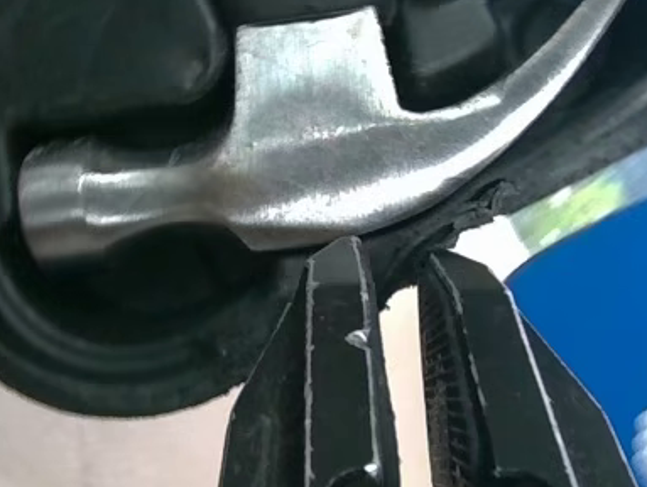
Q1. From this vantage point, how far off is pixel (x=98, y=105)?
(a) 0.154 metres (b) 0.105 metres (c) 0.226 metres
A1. b

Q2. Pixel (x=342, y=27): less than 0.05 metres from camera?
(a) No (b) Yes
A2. a

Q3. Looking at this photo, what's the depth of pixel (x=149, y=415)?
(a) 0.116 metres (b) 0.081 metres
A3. a

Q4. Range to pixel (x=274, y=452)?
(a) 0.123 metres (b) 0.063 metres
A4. b

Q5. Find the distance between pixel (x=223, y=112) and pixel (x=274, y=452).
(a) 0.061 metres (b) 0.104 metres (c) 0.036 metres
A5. a

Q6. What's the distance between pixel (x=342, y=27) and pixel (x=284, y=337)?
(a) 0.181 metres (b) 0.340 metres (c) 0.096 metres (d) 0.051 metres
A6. d

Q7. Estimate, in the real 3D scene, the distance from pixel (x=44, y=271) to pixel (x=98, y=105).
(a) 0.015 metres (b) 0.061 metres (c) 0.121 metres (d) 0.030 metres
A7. d

